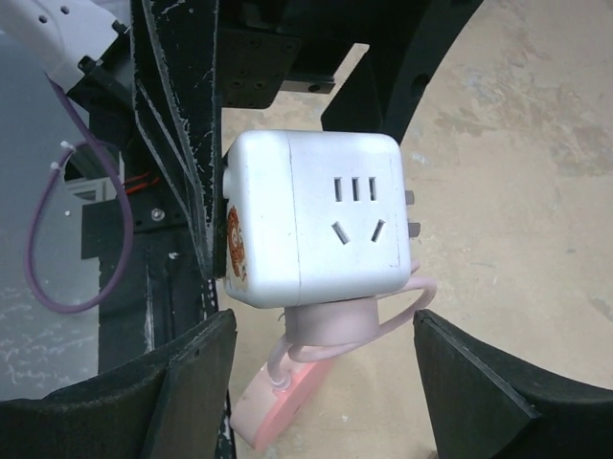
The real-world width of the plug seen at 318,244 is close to 2.4 inches.
